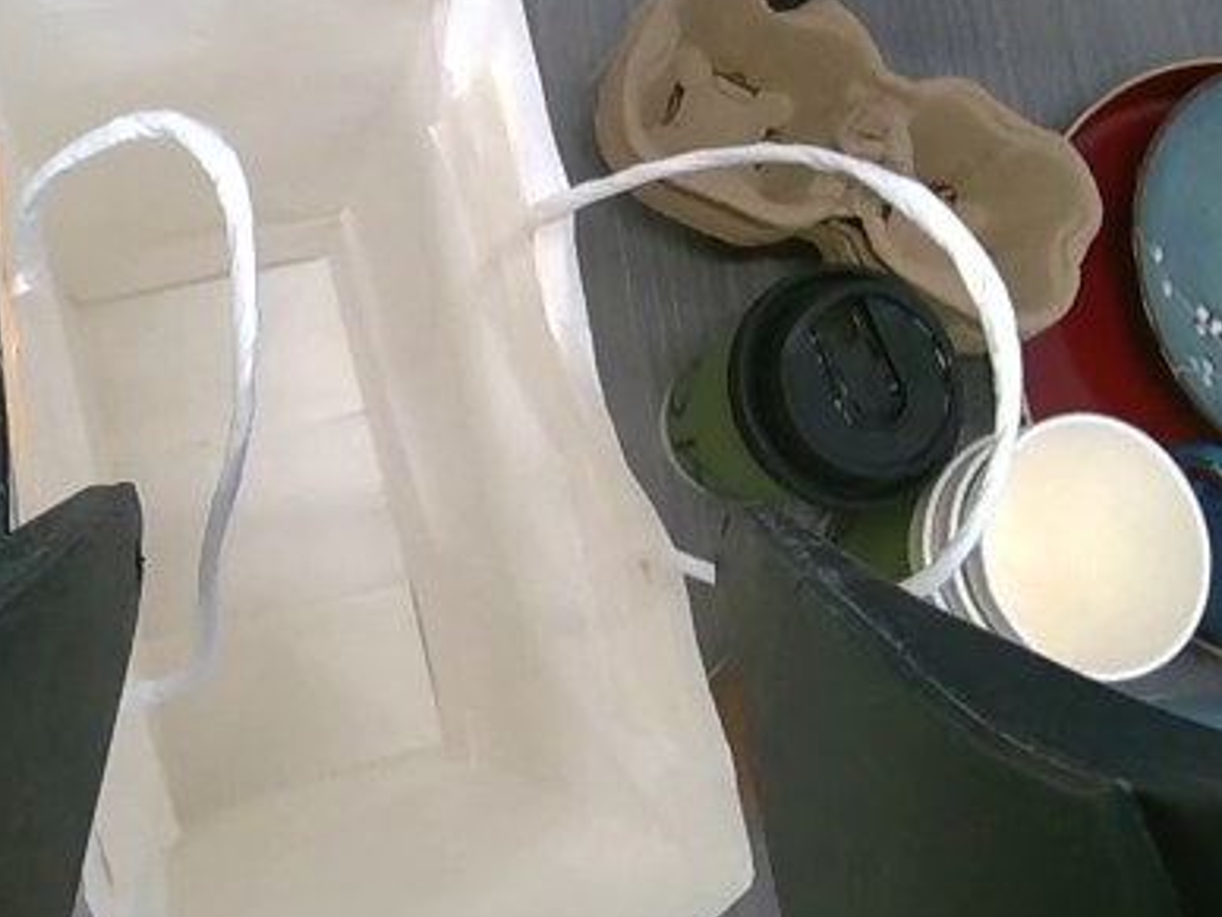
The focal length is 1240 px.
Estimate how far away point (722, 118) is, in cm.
53.6
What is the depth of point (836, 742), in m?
0.106
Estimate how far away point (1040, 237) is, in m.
0.521
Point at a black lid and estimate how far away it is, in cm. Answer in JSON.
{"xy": [842, 379], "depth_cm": 42.9}
